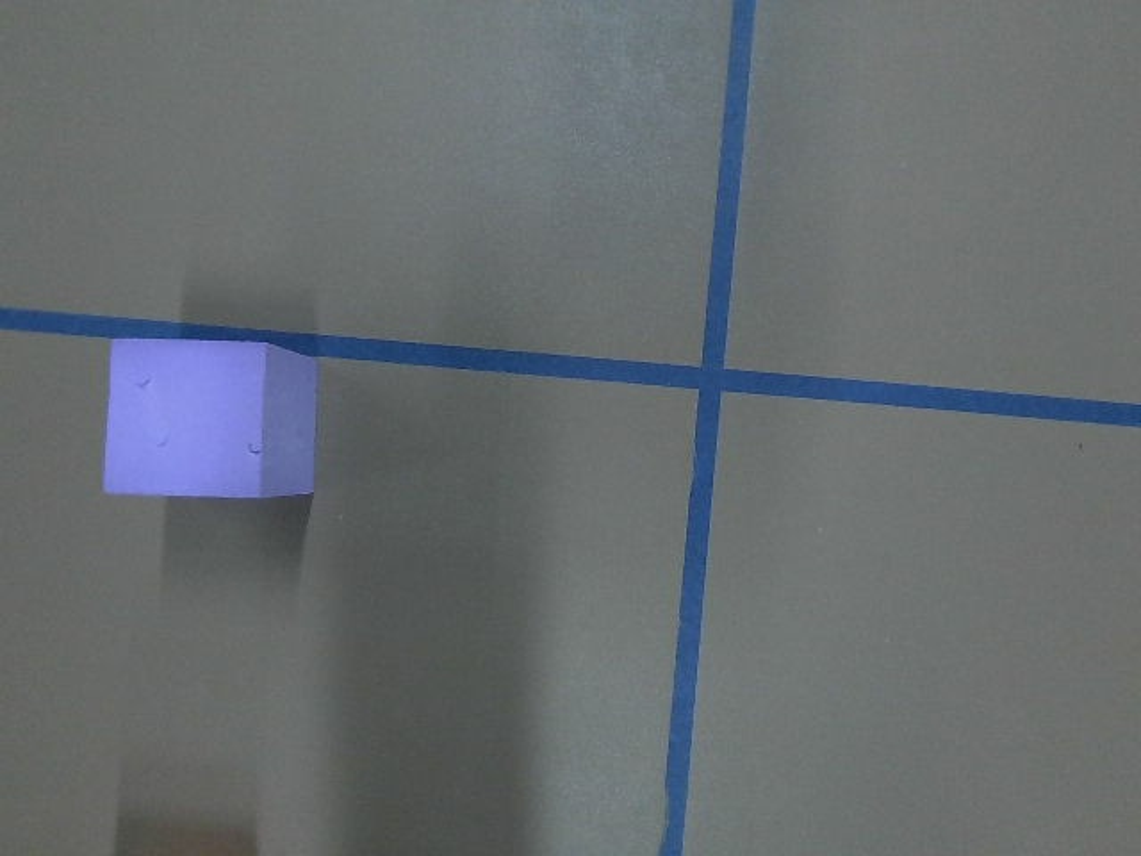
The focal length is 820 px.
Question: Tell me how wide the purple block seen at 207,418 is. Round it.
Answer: 8 cm

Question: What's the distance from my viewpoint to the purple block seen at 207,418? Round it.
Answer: 32 cm

